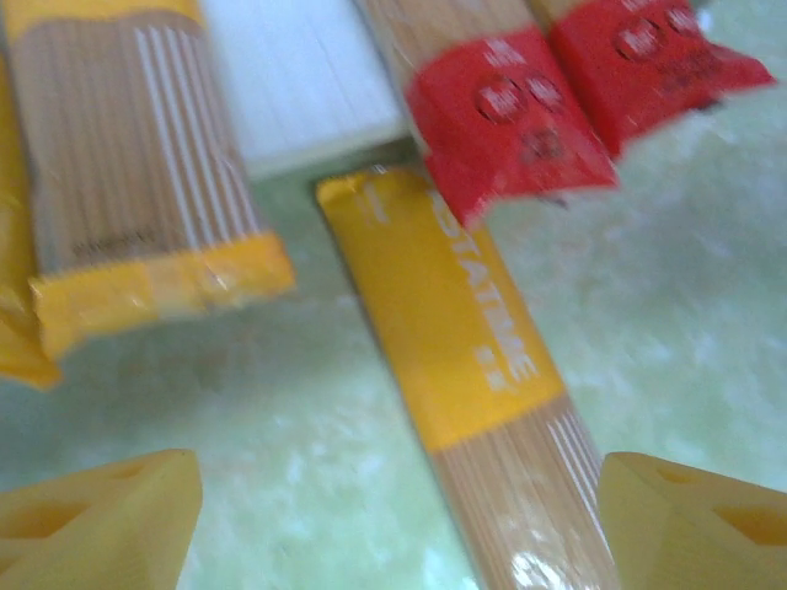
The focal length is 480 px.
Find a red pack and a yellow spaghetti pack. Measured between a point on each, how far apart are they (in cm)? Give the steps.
Red pack: pixel (507, 132), depth ~ 20.0 cm
Yellow spaghetti pack: pixel (498, 424), depth ~ 23.8 cm
Offset in the image plane ~ 13.2 cm
Depth offset = 23.8 - 20.0 = 3.8 cm
Total distance = sqrt(offset in the image plane**2 + depth offset**2) = sqrt(13.2**2 + 3.8**2) = 13.7 cm
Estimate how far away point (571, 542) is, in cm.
22.6
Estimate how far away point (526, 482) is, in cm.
23.3
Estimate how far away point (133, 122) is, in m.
0.183
